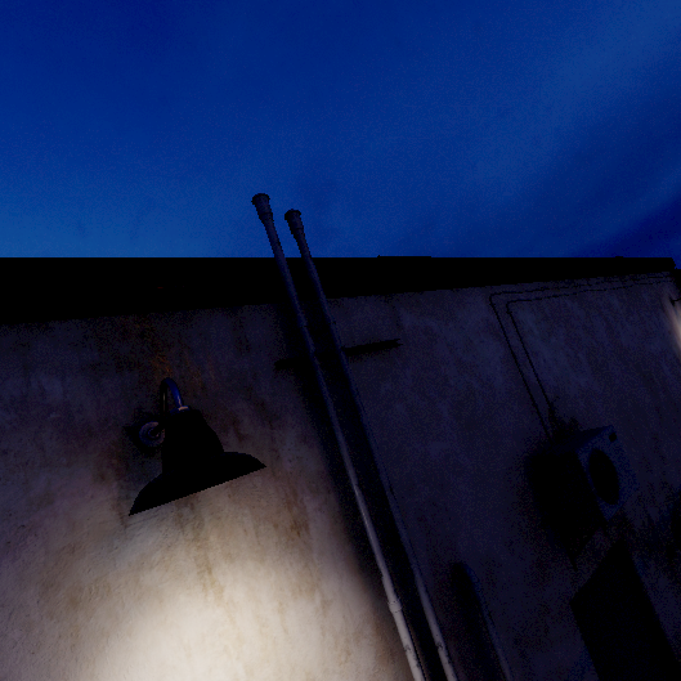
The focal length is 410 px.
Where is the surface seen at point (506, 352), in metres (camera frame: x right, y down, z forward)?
(1.53, 0.11, 3.73)

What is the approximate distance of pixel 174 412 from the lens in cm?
148

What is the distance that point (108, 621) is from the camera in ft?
5.14

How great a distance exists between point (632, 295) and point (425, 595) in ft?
19.9

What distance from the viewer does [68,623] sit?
1.51m

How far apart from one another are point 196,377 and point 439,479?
170 centimetres

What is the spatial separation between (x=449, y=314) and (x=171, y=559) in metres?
2.64

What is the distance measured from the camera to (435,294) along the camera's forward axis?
3459 millimetres

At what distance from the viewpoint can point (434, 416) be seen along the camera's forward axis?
115 inches

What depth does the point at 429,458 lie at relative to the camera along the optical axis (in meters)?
2.74

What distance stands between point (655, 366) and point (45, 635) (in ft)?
23.0

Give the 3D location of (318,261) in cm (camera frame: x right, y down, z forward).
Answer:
(-14, -51, 274)

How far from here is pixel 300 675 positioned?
1.84 meters

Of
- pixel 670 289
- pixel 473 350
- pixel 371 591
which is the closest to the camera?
pixel 371 591

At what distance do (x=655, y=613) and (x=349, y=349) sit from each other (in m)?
3.76

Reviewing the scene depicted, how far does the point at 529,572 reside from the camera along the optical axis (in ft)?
9.41

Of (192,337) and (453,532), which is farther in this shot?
(453,532)

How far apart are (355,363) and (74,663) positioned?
6.26ft

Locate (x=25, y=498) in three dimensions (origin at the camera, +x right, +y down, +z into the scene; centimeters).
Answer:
(-119, 60, 158)

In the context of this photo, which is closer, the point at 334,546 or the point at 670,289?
the point at 334,546

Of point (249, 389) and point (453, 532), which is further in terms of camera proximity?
point (453, 532)

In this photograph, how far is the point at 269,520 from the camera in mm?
2027

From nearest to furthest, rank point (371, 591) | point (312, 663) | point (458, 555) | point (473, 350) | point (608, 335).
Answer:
point (312, 663) → point (371, 591) → point (458, 555) → point (473, 350) → point (608, 335)
